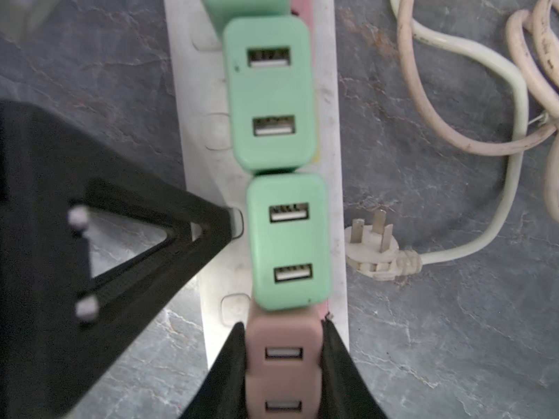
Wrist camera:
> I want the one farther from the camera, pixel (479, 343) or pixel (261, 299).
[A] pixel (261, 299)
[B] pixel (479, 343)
B
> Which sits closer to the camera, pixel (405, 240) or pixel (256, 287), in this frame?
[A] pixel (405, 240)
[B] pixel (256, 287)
B
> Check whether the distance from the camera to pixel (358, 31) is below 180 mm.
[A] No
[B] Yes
B
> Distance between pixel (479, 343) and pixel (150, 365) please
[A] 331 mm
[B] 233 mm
B
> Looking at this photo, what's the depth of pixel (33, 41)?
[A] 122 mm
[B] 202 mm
A
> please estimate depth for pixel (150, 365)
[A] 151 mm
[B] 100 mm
A
